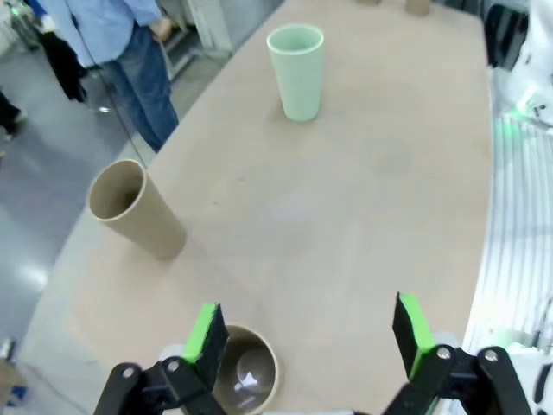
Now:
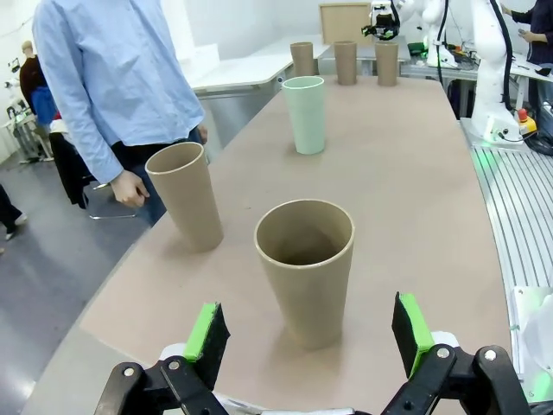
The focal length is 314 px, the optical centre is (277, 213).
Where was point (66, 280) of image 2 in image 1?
[66, 181]
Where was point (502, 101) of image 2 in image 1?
[548, 73]
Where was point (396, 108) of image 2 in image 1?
[420, 55]
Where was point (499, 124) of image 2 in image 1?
[538, 97]
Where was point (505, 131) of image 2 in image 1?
[542, 107]
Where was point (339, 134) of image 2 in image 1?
[342, 89]
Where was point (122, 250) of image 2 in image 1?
[120, 146]
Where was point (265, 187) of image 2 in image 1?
[240, 168]
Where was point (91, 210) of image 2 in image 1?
[89, 102]
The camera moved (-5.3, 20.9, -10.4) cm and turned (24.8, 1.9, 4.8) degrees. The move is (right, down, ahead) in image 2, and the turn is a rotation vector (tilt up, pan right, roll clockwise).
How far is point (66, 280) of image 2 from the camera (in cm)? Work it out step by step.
Same point in image 1: (66, 181)
Lens distortion: too large to triangulate
Depth by eye ≈ 173.0 cm
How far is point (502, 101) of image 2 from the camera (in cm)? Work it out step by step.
Same point in image 1: (548, 73)
Lens distortion: too large to triangulate
Depth by eye ≈ 82.5 cm
